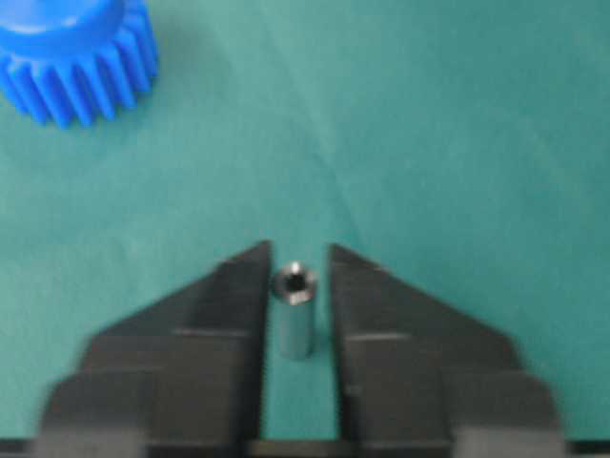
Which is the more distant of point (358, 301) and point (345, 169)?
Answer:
point (345, 169)
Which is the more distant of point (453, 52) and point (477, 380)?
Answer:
point (453, 52)
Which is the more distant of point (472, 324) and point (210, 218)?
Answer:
point (210, 218)
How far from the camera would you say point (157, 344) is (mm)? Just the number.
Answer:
93
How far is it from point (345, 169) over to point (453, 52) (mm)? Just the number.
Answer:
79
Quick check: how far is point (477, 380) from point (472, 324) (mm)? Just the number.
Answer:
18
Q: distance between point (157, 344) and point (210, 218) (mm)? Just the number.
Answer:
136
